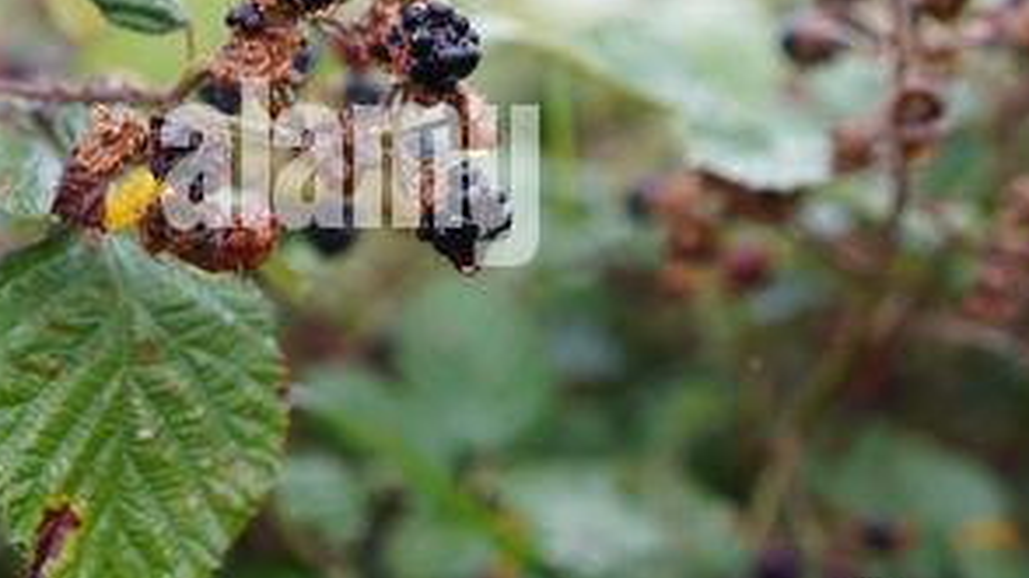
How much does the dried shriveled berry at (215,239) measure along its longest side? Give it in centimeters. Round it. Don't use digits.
two centimetres
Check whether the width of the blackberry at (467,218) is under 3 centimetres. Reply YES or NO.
YES
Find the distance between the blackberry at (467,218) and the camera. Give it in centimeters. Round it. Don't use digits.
forty centimetres
